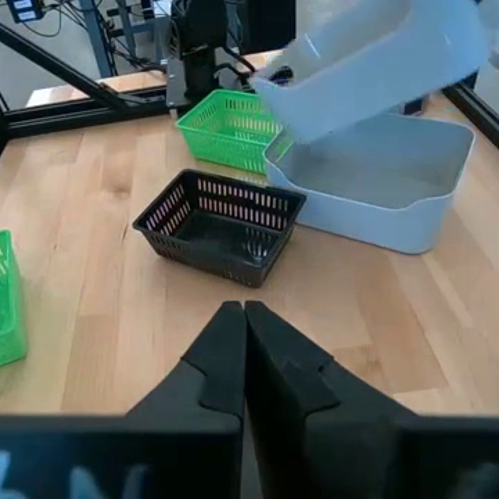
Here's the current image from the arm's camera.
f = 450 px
Relative to the camera, the black basket near x=216, y=223 sits at a depth of 54.0 cm.
